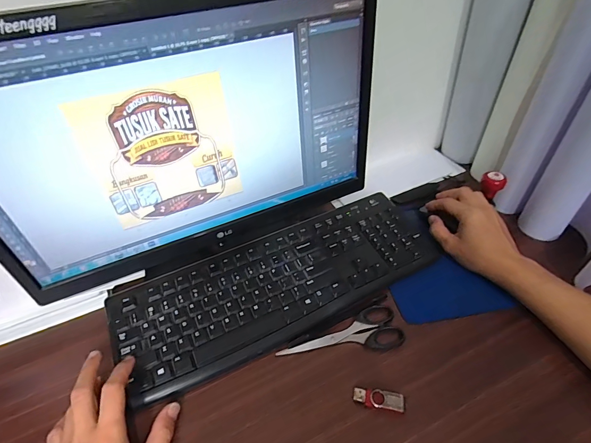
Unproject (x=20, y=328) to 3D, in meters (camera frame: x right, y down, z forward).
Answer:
(-0.354, 0.138, 0.436)

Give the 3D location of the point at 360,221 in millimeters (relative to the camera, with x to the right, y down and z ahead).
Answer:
(100, 0, 527)

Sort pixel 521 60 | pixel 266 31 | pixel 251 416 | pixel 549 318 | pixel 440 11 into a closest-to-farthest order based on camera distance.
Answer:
1. pixel 266 31
2. pixel 251 416
3. pixel 549 318
4. pixel 521 60
5. pixel 440 11

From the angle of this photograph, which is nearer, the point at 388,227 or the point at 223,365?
the point at 223,365

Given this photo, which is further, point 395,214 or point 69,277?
point 395,214

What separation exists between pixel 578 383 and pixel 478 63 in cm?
47.2

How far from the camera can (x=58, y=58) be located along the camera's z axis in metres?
0.27

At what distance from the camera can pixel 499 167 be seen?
0.57m

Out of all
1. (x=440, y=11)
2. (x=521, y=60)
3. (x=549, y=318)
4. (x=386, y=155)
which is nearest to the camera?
(x=549, y=318)

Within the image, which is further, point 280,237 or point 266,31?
point 280,237

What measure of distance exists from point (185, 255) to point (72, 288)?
156 millimetres

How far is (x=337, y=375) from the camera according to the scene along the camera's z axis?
381mm

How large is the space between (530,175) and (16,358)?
31.07 inches

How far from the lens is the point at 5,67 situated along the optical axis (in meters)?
0.26

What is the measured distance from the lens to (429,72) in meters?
0.65

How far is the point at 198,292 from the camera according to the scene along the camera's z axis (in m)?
0.44

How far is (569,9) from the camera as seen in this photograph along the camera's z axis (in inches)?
16.11

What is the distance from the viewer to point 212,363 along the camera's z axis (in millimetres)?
393

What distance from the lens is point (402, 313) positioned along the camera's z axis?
44.6cm

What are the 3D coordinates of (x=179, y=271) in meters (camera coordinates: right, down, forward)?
(-0.158, 0.069, 0.464)

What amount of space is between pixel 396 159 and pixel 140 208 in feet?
1.95

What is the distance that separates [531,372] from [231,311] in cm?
34.2
